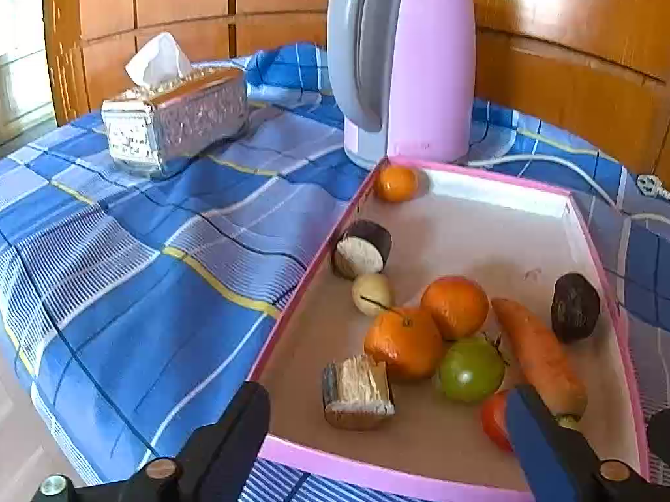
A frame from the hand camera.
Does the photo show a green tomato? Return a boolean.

True

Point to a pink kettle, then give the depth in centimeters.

x=410, y=61, 32.8 cm

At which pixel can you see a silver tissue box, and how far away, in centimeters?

x=175, y=120, 37.4 cm

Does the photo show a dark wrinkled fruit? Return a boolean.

True

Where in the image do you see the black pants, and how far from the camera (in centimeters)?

I don't see the black pants anywhere in the frame.

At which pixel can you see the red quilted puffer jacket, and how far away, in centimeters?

There isn't a red quilted puffer jacket in this view.

